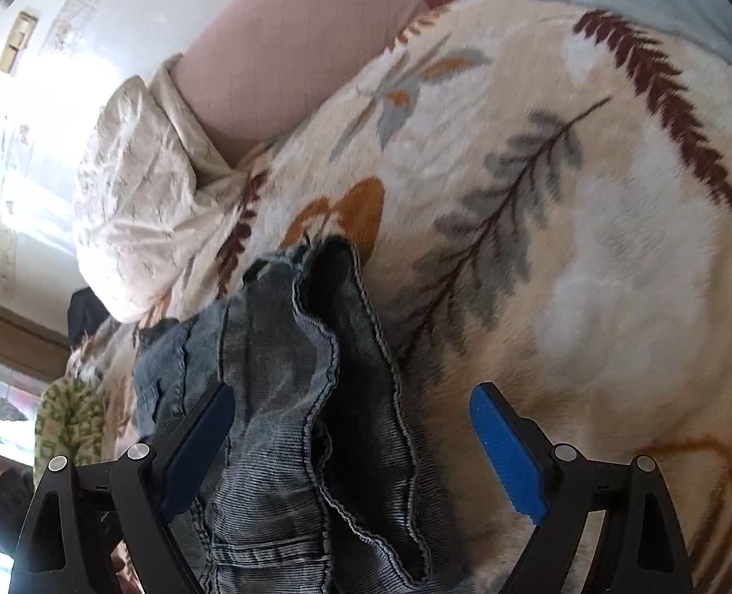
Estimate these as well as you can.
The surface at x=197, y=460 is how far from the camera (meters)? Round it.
0.07 m.
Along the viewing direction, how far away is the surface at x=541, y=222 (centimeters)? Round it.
13 cm.
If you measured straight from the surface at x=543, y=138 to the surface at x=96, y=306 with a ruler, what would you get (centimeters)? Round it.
80 cm.
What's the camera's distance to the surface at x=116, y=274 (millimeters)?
388 mm.
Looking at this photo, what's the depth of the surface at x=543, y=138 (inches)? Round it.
5 in.
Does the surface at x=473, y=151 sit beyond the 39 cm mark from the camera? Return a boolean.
False
